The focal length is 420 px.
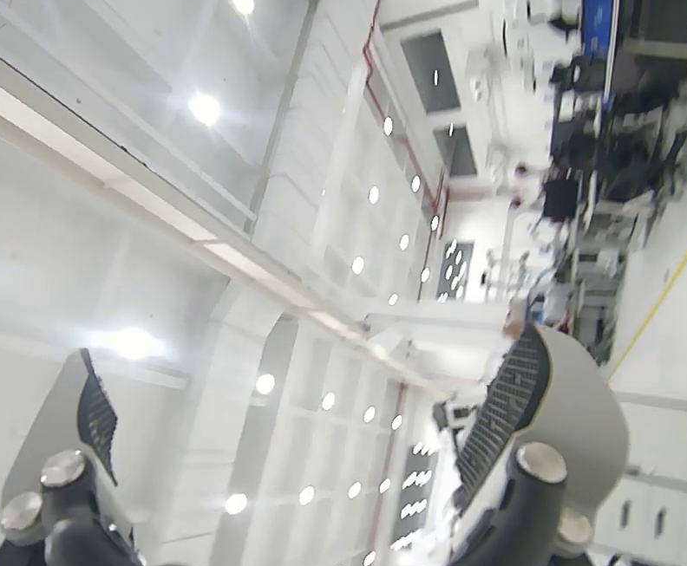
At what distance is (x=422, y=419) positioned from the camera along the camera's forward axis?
6.941 metres

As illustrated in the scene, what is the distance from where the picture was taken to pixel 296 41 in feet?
16.942

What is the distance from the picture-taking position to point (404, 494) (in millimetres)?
6621

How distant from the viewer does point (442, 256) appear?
7.378 metres

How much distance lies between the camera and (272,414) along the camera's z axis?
460.7 centimetres

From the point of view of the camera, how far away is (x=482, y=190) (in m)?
7.443

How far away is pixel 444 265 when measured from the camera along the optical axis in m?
7.299

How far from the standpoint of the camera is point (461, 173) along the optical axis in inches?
304.49

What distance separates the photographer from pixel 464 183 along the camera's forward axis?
7.617 m
